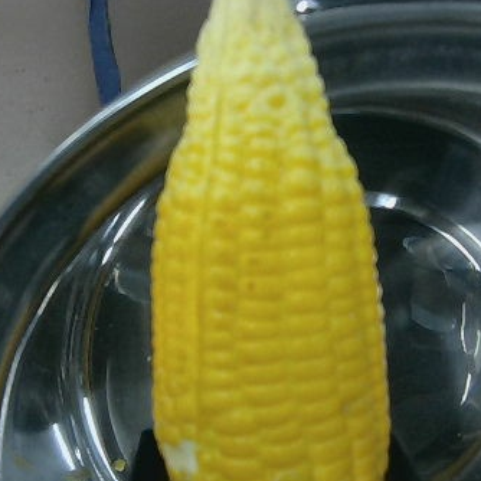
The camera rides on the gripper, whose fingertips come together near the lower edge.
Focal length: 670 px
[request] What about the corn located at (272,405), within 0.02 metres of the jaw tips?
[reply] No.
